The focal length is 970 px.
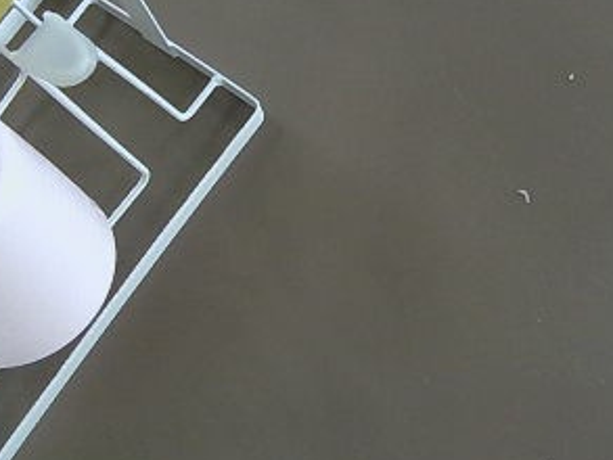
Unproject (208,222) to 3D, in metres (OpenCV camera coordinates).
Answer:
(-0.046, -0.004, 0.460)

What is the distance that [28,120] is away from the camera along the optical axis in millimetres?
479

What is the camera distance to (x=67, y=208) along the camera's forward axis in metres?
0.34

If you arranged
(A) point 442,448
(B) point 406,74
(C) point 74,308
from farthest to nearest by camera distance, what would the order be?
(B) point 406,74
(A) point 442,448
(C) point 74,308

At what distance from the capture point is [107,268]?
1.207ft

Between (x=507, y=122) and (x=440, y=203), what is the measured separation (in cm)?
5.2

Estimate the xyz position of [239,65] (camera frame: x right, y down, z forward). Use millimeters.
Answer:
(-33, -81, 475)

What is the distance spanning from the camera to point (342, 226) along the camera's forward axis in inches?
17.86

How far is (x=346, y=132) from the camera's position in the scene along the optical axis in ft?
1.52

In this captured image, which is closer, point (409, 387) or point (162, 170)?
point (409, 387)

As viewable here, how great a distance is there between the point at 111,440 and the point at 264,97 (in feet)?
0.56

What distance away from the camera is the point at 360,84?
1.533 ft

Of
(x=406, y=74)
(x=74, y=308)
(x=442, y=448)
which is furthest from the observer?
(x=406, y=74)

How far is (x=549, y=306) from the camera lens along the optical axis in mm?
437

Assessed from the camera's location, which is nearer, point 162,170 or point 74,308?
point 74,308

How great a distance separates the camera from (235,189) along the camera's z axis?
46.2 centimetres

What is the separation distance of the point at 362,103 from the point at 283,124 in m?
0.04

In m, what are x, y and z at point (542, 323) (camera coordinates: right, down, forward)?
(0.106, 0.042, 0.436)

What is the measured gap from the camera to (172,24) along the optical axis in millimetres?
483

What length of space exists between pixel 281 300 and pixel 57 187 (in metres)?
0.14

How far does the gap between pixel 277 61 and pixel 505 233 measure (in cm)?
13.8

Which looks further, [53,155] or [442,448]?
[53,155]

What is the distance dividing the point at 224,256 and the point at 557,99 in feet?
0.57
